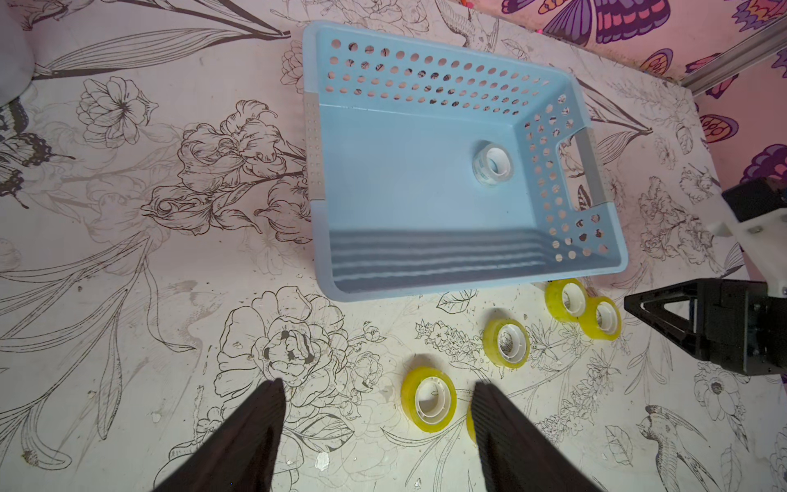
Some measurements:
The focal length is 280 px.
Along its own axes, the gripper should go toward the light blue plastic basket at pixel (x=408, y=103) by 3.1 cm to the right and 7.8 cm up.
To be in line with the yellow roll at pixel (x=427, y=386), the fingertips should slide 4.5 cm to the right.
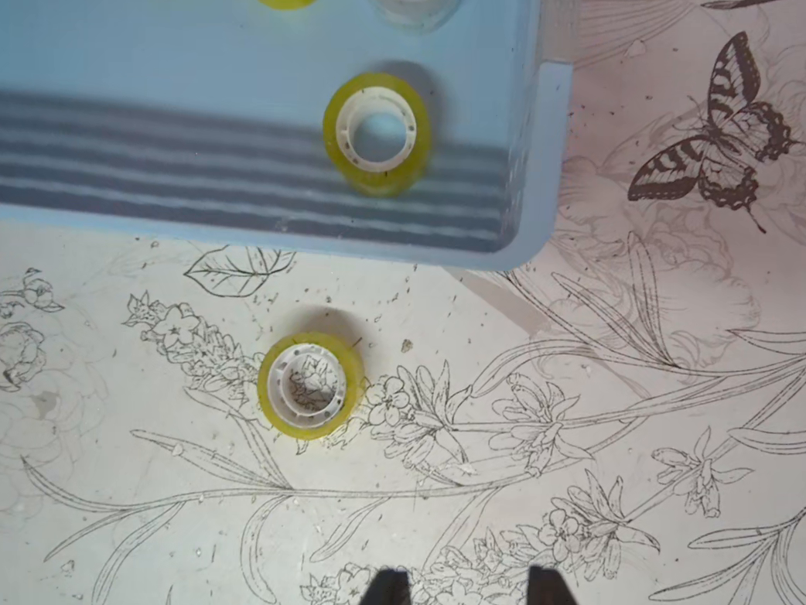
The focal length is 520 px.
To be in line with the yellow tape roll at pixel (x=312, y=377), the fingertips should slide 7.8 cm to the left.
